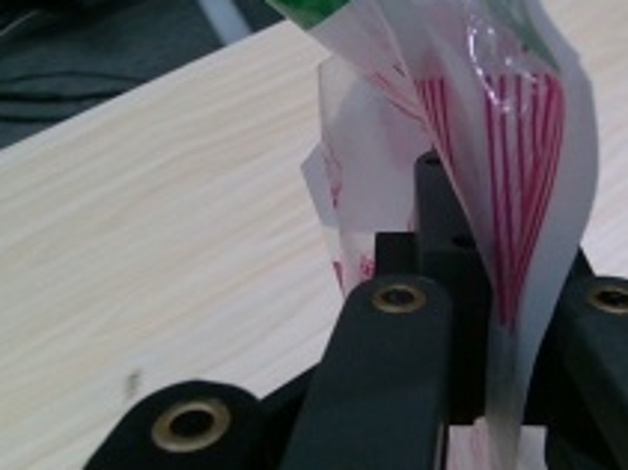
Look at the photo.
Q1. From where the camera stands, is point (248,379) or point (462,295) closer?
A1. Point (462,295)

Q2. How far does point (248,138) lie from the point of view of this shot?
A2. 0.423 metres

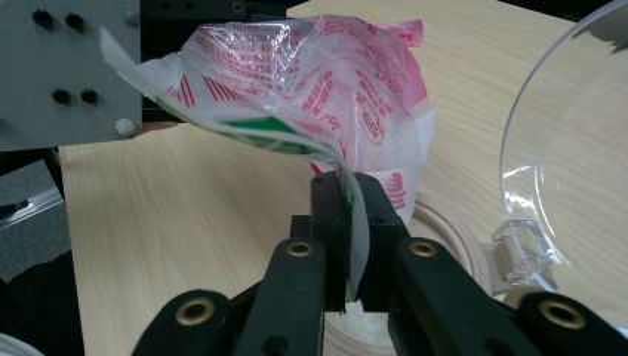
Q3. From where the camera stands, is point (172,135) or point (613,203) closer?
A3. Point (613,203)

Q4. How far does point (61,309) lie from the point of view of this shot?
A4. 0.338 metres

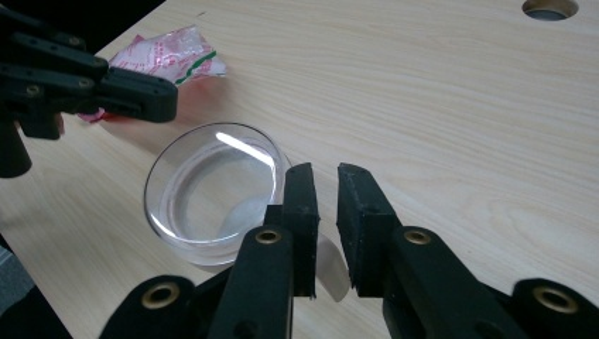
Q5. From where the camera stands, is point (572,174) or point (406,112) closer?
A5. Point (572,174)

Q6. How far does point (137,167) lie from the point of view of this shot?
A6. 0.325 metres

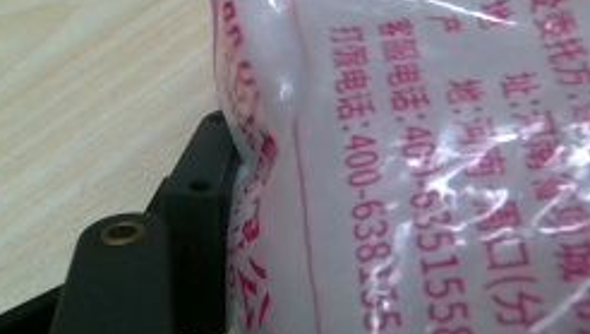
Q7. From where the camera stands, is point (478,282) or point (173,140) closer?
A7. Point (478,282)

Q8. How far does point (27,258) lie from the point of view of this shot?
A8. 0.111 metres

